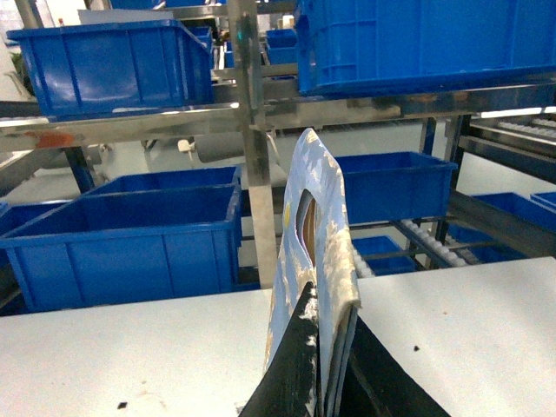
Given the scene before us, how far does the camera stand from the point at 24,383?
52.3 cm

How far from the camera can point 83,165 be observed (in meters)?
1.218

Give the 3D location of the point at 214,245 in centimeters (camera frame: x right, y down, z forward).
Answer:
(-14.5, 5.9, 69.7)

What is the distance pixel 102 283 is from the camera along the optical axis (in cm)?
71.1

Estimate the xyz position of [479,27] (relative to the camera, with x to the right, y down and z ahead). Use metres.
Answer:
(0.270, -0.265, 0.490)

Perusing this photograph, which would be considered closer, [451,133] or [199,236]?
[199,236]

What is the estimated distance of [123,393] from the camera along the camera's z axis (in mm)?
498

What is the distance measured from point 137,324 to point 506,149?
1.068 m

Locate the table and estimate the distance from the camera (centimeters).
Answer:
(129,347), 57.1 centimeters

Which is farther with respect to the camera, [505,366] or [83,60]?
[83,60]

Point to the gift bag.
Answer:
(314,261)

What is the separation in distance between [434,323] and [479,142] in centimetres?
81.2

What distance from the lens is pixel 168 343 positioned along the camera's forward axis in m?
0.573

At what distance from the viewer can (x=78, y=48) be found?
2.343 ft

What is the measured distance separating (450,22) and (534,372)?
0.503 meters

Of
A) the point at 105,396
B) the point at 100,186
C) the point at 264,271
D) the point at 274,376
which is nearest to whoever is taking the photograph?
the point at 274,376

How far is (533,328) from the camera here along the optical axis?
0.552 metres

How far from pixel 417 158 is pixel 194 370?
41.35 inches

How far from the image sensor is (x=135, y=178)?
1.282 m
